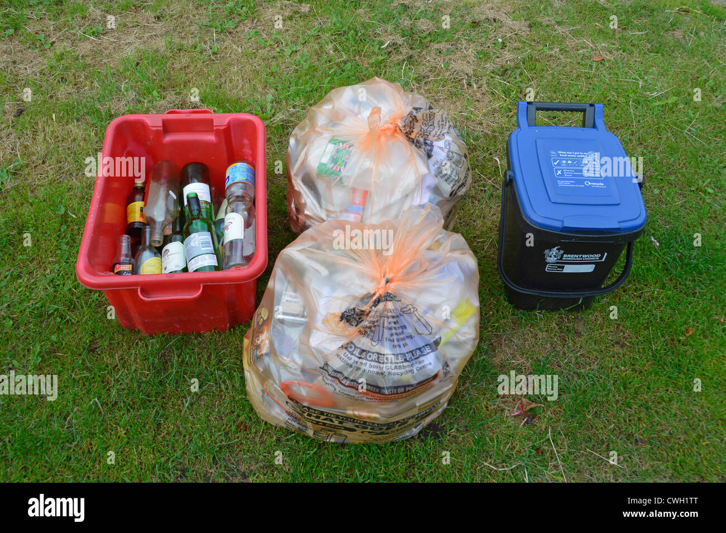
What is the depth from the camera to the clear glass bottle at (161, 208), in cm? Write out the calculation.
Edges: (165, 160), (156, 247)
Actual size across the line of sight ≈ 38.8 cm
Apparent size = √((165 - 156)² + (247 - 160)²) = 87 px
Focal length ≈ 510 px
Depth = focal length · actual size / apparent size = 510 · 38.8 / 87 = 227.4 cm
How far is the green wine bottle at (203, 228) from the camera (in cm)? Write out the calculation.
Edges: (194, 192), (204, 271)
Actual size across the line of sight ≈ 30.7 cm
Apparent size = √((204 - 194)² + (271 - 192)²) = 80 px
Depth = focal length · actual size / apparent size = 510 · 30.7 / 80 = 195.7 cm
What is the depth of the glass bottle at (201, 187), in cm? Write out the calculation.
Edges: (204, 164), (211, 222)
Actual size across the line of sight ≈ 26.0 cm
Apparent size = √((211 - 204)² + (222 - 164)²) = 58 px
Depth = focal length · actual size / apparent size = 510 · 26.0 / 58 = 228.6 cm
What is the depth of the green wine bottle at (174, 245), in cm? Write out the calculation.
Edges: (180, 210), (183, 271)
Actual size across the line of sight ≈ 24.1 cm
Apparent size = √((183 - 180)² + (271 - 210)²) = 61 px
Depth = focal length · actual size / apparent size = 510 · 24.1 / 61 = 201.5 cm
